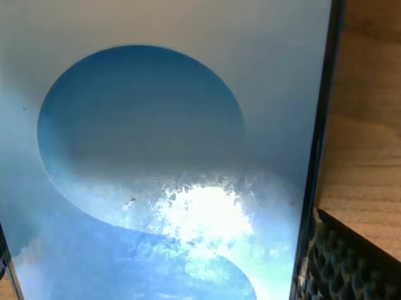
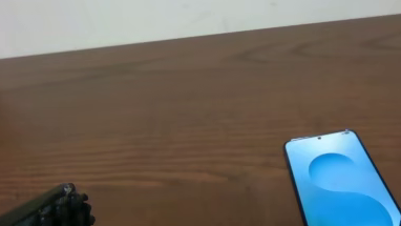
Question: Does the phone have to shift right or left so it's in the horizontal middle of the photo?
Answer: Left

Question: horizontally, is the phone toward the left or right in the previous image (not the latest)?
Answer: Left

